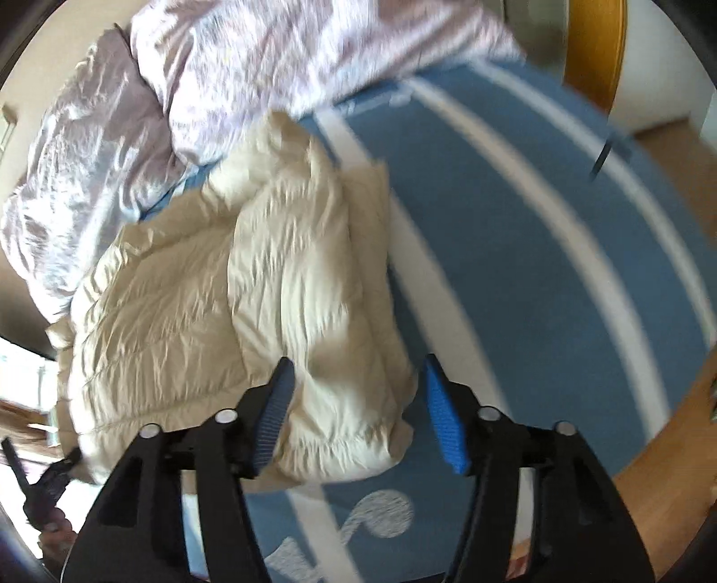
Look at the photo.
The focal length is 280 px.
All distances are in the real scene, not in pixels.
Measured point to point, pixel column 183, row 385 and pixel column 408, row 172 are 24.5 centimetres apart.
Measured point to point, pixel column 570, row 392 and pixel column 410, row 288 are 12.6 centimetres apart.
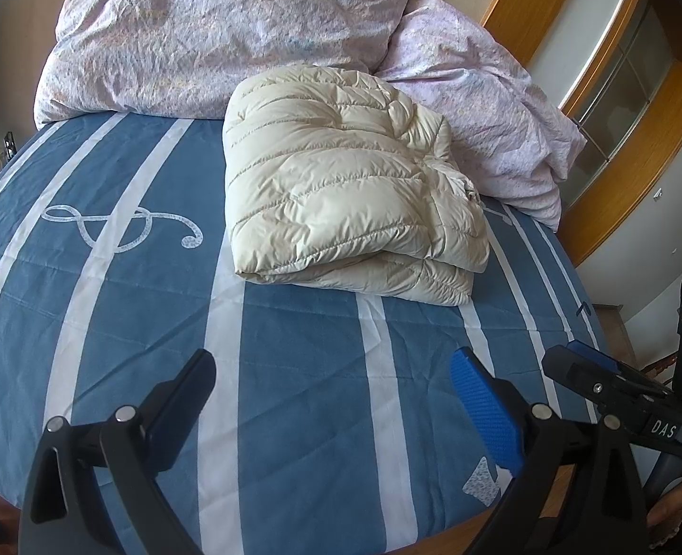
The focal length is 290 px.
Measured point to point, pixel column 466, row 101 and pixel column 378, row 453 are 52.9 centimetres apart.
Measured point to point, pixel column 383, row 26 and pixel column 532, row 279 are 49.6 centimetres apart.
